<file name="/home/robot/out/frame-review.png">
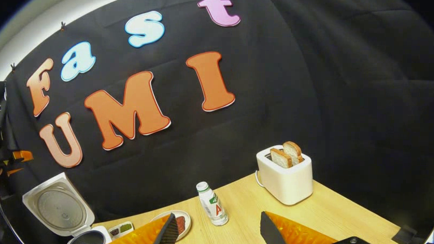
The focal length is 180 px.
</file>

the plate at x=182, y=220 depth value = 54 cm
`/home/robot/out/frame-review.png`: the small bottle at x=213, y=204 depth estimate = 46 cm
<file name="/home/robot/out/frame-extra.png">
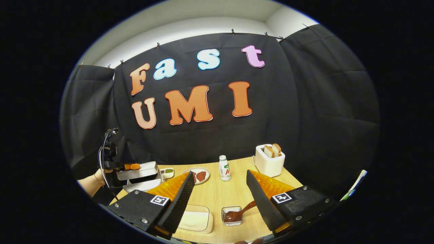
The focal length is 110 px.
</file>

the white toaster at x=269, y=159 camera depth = 48 cm
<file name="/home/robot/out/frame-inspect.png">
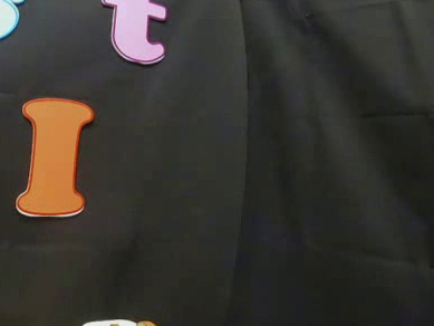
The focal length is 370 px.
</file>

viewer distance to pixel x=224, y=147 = 102 cm
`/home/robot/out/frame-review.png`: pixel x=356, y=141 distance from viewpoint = 65 cm
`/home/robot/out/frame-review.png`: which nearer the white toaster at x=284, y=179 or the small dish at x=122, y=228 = the white toaster
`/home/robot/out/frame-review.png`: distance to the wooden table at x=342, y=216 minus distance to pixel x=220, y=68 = -46 cm
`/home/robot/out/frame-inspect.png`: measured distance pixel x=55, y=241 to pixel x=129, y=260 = 20 cm
